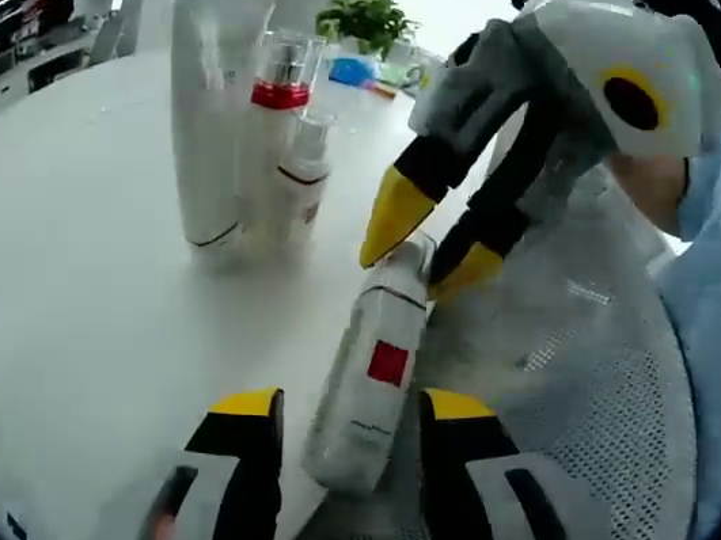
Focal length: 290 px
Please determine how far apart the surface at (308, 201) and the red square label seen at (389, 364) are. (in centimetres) About 11.8 cm, straight-line.
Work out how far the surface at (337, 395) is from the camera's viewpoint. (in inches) Somewhere near 3.9 in.
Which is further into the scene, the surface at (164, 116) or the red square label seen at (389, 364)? Probably the surface at (164, 116).
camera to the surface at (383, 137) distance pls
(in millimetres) Looks like 467 mm.
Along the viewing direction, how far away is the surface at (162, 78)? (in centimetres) The camera is 42.8 cm from the surface at (162, 78).
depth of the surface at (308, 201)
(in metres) Approximately 0.180 m.
